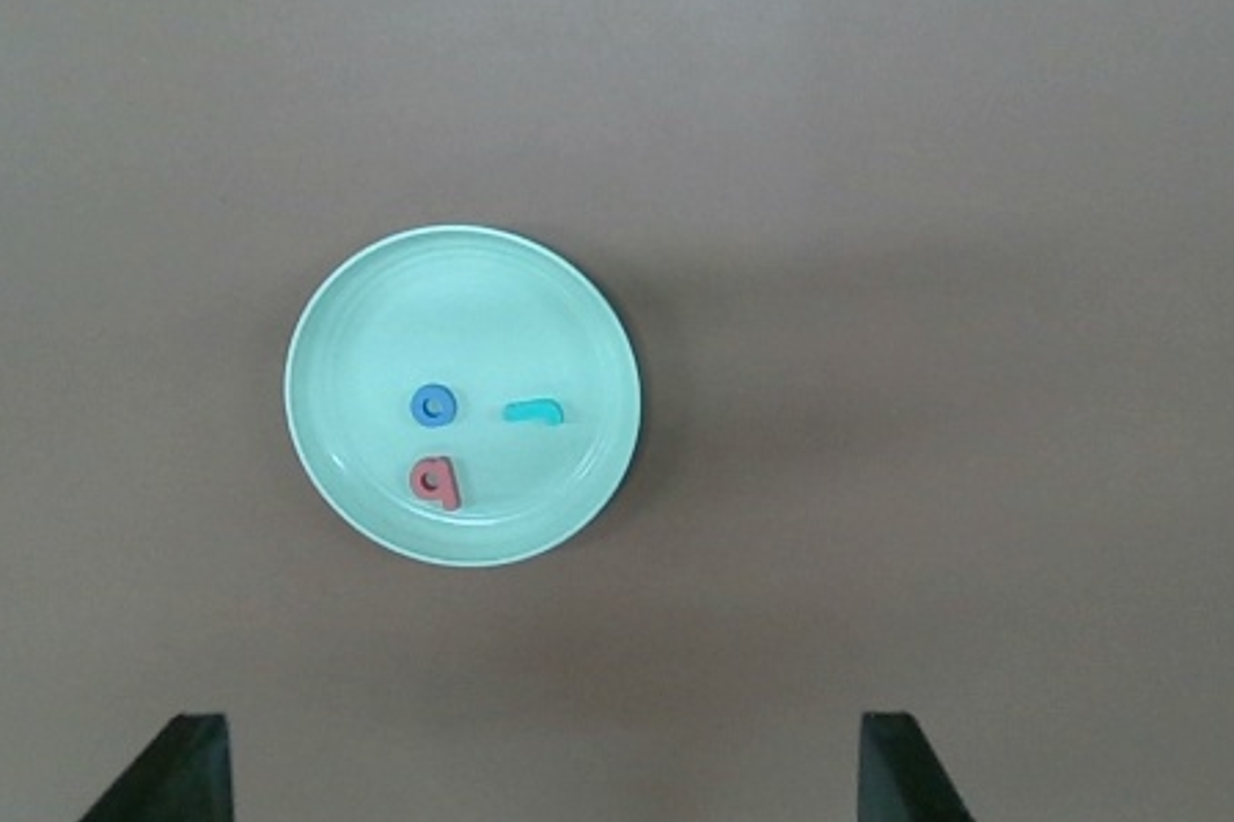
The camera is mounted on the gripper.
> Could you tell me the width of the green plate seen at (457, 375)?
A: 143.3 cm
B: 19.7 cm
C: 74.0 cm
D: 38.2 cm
B
